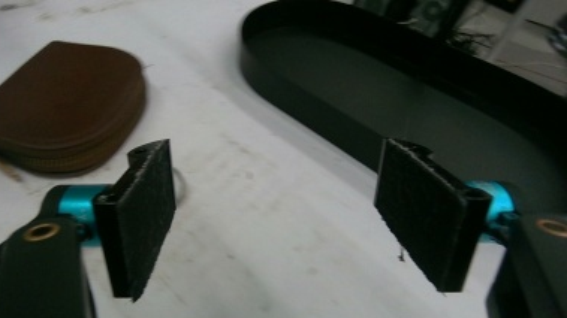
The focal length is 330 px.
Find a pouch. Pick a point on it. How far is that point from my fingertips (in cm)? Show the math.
Where the fingertips would meet: at (275, 197), depth ≈ 11.2 cm
Pouch: at (56, 105), depth ≈ 19.9 cm
Forward = object depth − fingertip depth = 19.9 − 11.2 = 8.7 cm
Right of the fingertips ≈ -12.8 cm
Down from the fingertips ≈ -5.2 cm
Distance = √(forward² + right² + down²) = √(8.7² + (-12.8)² + (-5.2)²) = 16.3 cm
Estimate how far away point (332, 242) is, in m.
0.184
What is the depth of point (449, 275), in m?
0.077
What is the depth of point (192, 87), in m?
0.266
